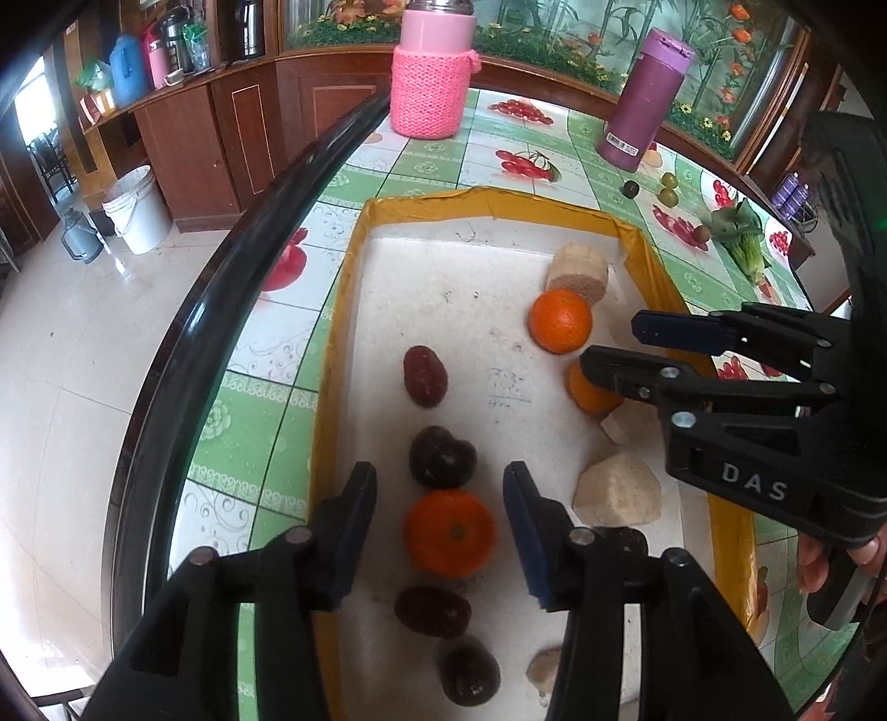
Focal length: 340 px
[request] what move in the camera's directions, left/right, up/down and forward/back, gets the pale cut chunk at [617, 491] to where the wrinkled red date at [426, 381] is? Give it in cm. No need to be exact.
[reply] left: 8; up: 4; forward: 3
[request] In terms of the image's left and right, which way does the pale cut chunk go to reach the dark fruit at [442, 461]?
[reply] left
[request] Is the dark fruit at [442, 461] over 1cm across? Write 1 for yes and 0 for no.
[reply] 1
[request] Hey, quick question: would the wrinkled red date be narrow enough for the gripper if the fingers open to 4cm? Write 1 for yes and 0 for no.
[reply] 1
